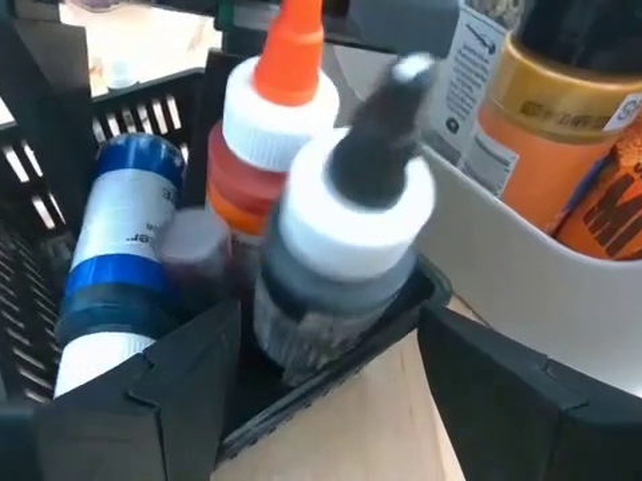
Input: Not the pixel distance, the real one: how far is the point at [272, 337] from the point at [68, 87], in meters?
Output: It's about 0.101 m.
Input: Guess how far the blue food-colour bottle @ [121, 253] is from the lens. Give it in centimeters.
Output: It's roughly 11.9 cm from the lens.
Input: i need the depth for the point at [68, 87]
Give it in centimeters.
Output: It's 13.2 cm away.
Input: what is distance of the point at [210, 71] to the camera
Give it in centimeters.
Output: 11.8 cm from the camera.
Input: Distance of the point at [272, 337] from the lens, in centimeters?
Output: Depth: 11.5 cm.
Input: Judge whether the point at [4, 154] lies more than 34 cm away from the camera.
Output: no
